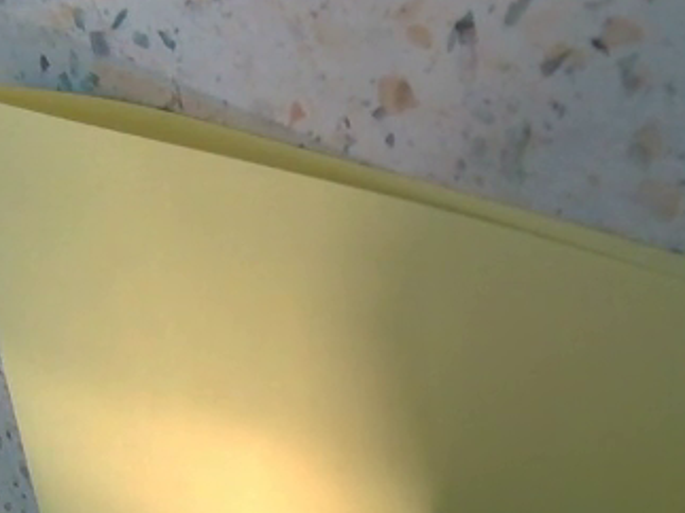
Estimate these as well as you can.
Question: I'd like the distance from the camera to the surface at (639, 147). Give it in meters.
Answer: Approximately 0.060 m.

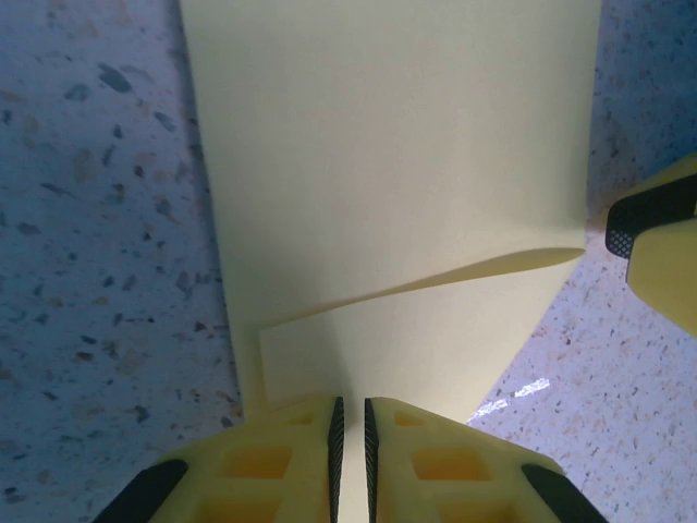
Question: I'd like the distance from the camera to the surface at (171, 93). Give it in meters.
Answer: Approximately 0.072 m.

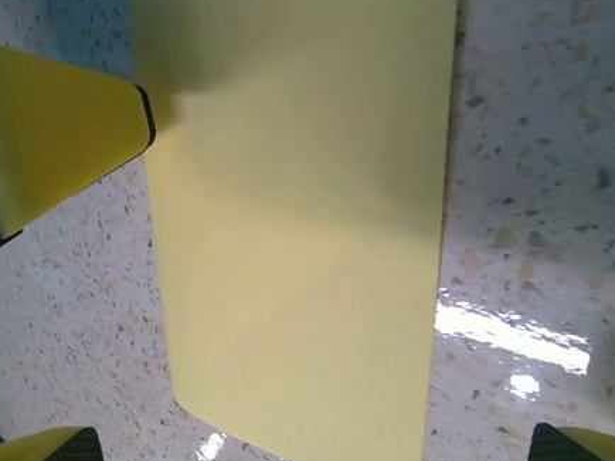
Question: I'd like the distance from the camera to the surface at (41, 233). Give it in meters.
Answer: Approximately 0.239 m.

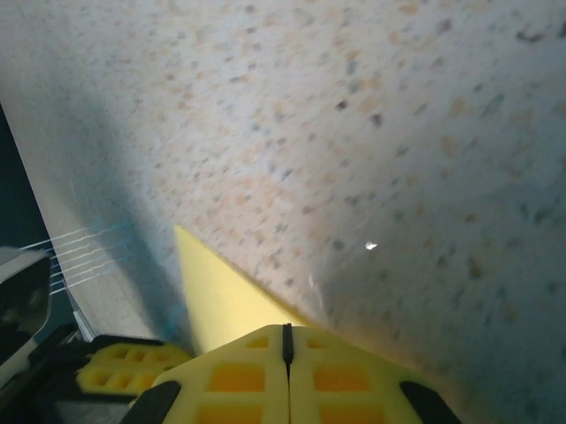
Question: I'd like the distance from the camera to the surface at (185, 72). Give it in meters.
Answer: Approximately 0.109 m.

